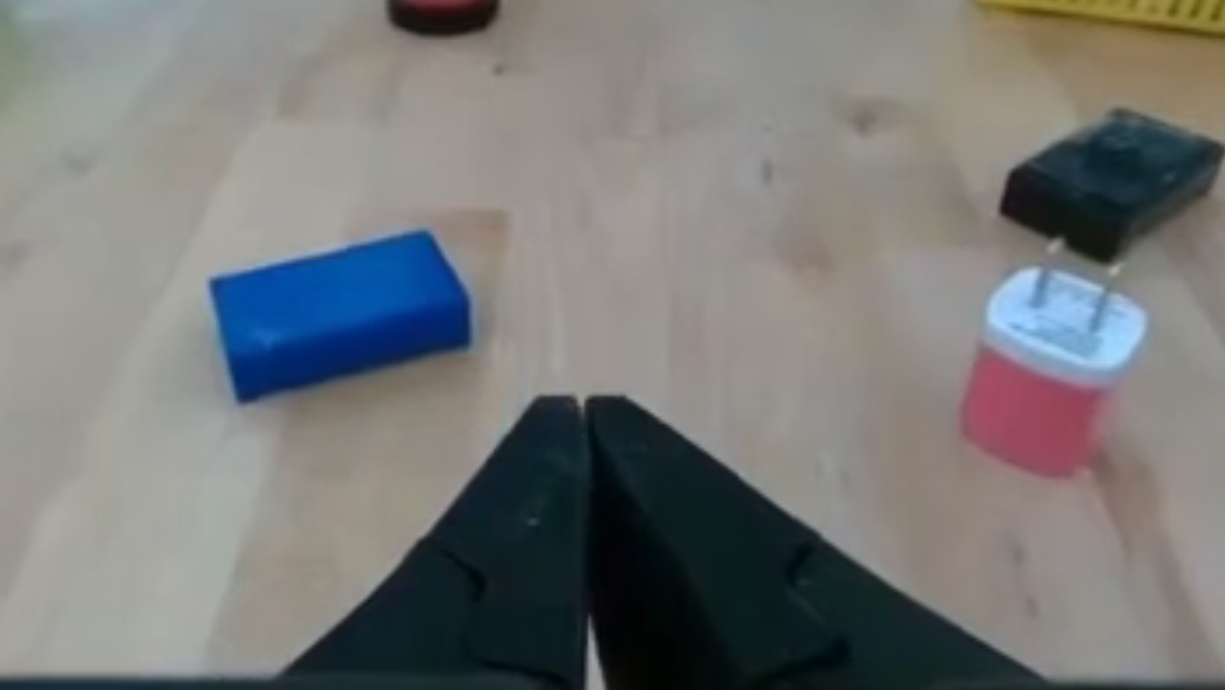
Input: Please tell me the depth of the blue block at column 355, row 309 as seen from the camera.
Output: The photo places the blue block at column 355, row 309 at a depth of 284 millimeters.
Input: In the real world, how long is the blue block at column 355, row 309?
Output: The maximum extent of the blue block at column 355, row 309 is roughly 61 millimeters.
